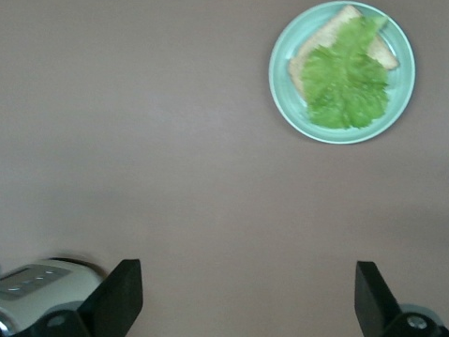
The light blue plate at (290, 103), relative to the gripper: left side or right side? Right.
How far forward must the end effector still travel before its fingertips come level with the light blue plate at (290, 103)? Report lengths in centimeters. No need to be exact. Approximately 38 cm.
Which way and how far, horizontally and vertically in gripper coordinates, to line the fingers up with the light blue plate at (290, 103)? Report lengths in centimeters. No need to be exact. 4 cm right, then 9 cm up.
